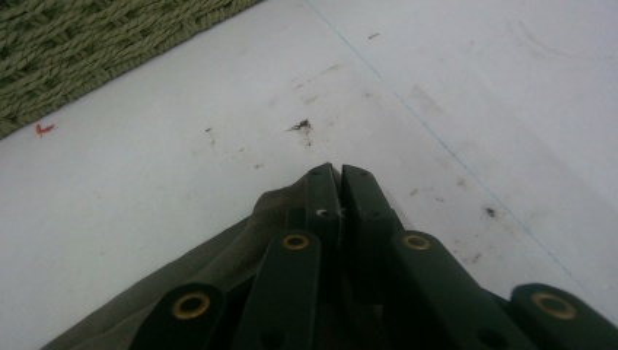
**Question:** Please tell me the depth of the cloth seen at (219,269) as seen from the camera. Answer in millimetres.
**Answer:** 89 mm.

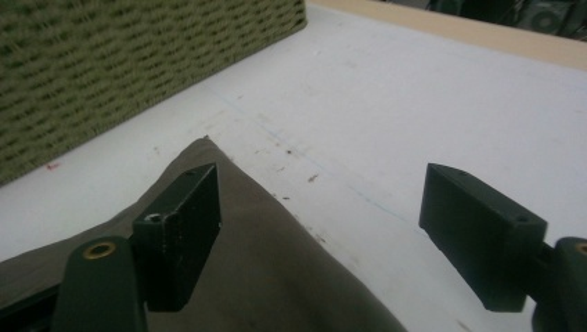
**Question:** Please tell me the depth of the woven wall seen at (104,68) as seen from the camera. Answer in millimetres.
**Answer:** 254 mm.

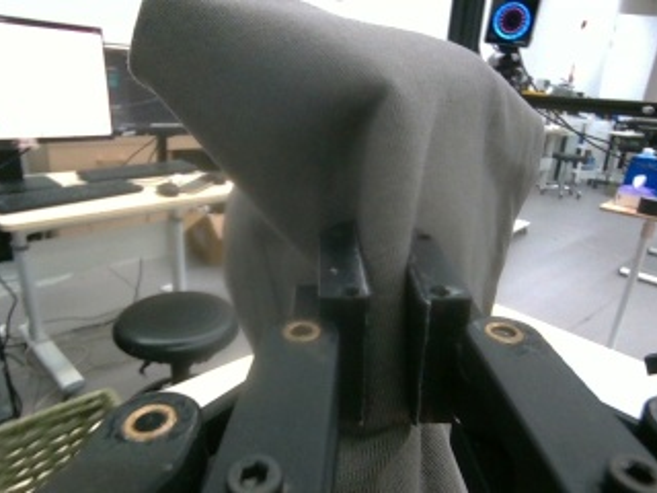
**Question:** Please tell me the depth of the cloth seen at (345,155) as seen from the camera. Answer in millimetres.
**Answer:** 101 mm.

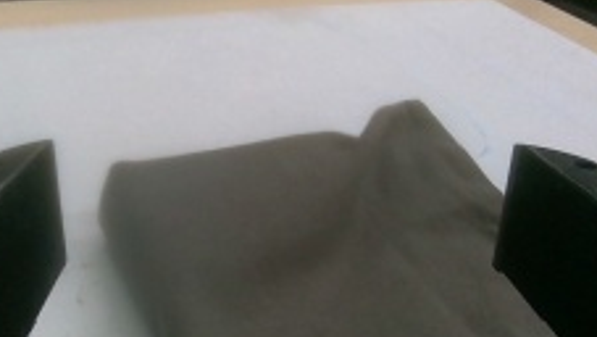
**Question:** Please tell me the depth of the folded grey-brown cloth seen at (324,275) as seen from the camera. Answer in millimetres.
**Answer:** 230 mm.

